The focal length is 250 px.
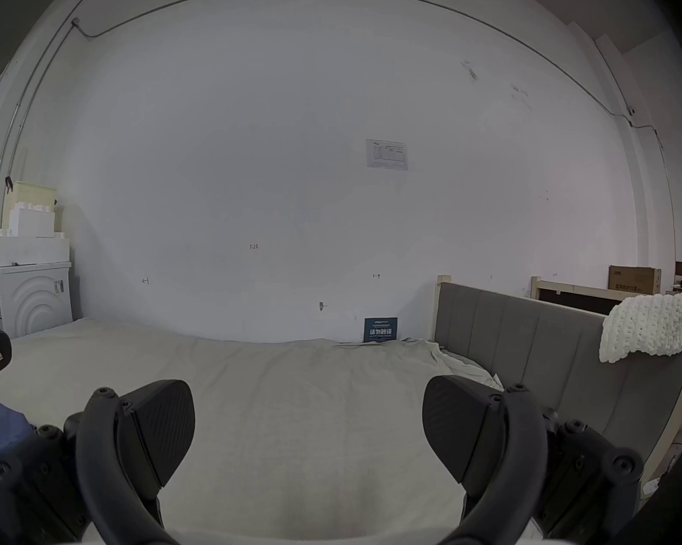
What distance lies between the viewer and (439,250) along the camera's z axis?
127.9 centimetres

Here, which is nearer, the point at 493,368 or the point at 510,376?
the point at 510,376

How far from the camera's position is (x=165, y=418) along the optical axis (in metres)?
0.07

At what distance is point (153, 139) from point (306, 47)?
109.0 cm

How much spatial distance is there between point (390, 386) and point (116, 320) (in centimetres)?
149.6

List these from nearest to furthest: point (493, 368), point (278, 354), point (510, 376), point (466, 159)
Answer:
point (510, 376), point (493, 368), point (278, 354), point (466, 159)

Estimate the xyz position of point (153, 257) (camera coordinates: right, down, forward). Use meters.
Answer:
(-1.006, -0.076, 1.067)

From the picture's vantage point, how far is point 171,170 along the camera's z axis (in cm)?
104.5

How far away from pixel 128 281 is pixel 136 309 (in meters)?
0.17

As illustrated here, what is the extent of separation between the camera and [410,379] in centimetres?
77.6

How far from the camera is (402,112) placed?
1200mm

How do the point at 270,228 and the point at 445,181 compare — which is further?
the point at 445,181

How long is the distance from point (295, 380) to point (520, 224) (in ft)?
5.28

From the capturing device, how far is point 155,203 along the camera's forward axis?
104.6 cm

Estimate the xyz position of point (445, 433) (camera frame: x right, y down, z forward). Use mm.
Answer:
(44, 64, 81)

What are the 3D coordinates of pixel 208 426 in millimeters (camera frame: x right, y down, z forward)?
(-306, 378, 460)

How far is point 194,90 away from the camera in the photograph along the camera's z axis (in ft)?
3.32

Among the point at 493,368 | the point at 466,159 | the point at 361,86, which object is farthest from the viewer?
the point at 466,159

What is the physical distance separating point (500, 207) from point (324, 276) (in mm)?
1178

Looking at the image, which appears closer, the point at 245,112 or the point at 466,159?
the point at 245,112

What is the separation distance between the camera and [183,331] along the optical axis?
3.656 ft

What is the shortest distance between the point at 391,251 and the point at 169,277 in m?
1.17

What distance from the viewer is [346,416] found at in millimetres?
581
